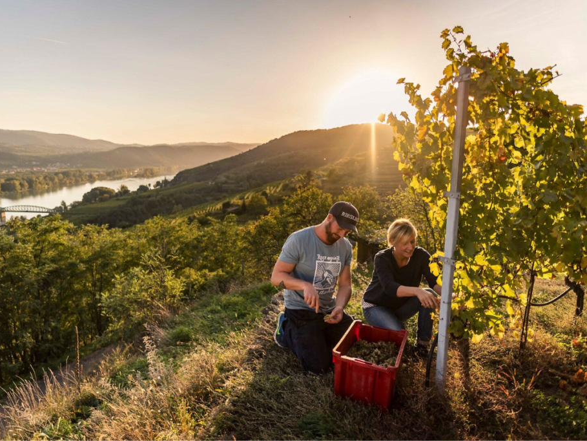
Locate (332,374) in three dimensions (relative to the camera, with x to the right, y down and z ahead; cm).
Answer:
(42, 169, 367)

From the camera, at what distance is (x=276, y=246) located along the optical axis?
19.2 meters

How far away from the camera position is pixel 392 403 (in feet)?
10.4

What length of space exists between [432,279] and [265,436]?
2.59 meters

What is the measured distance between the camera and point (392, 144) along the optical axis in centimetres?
312

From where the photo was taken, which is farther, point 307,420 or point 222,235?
point 222,235

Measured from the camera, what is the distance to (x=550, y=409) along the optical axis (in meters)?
3.07

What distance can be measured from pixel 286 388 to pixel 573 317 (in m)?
4.20

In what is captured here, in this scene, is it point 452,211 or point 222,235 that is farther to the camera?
point 222,235

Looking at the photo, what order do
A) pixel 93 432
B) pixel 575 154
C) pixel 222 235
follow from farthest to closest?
pixel 222 235
pixel 93 432
pixel 575 154

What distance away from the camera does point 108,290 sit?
25.6m

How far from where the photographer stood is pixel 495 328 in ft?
10.4

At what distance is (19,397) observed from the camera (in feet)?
17.9

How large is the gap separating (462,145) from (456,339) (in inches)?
99.3

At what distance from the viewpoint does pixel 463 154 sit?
2.78 metres

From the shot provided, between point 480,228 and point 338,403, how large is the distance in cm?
204

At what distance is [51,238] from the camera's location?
2159 centimetres

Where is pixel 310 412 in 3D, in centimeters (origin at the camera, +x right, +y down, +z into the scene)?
(16, 181, 315)

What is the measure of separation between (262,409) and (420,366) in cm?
175

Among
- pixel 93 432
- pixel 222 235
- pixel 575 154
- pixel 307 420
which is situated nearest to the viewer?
pixel 575 154

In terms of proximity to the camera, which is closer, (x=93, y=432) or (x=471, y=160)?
(x=471, y=160)

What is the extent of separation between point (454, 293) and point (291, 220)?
1555cm

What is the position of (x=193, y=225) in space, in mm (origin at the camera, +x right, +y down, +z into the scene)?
(-8979, 446, 29647)
